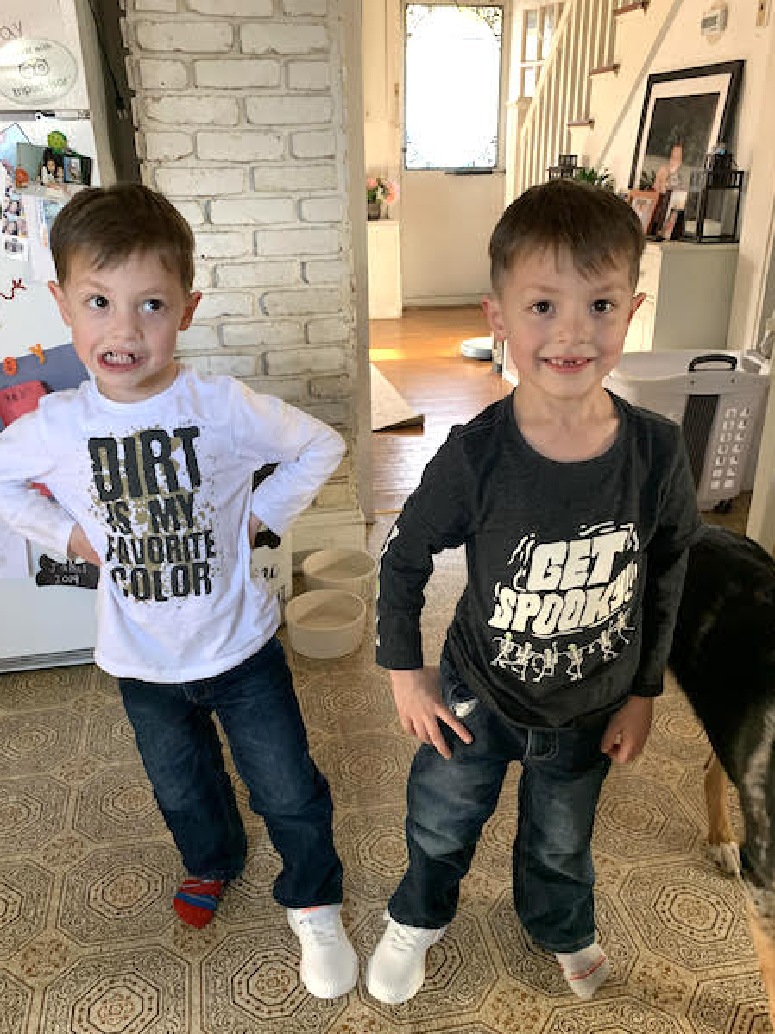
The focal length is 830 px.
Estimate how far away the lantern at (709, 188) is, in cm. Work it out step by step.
Edge pixels: (718, 146), (707, 243)
Actual span ≈ 38.8 cm
Apparent span = sqrt((718 - 707)^2 + (243 - 146)^2) = 98 px
Distance from the camera = focal length * actual span / apparent span = 830 * 38.8 / 98 = 328.6 cm
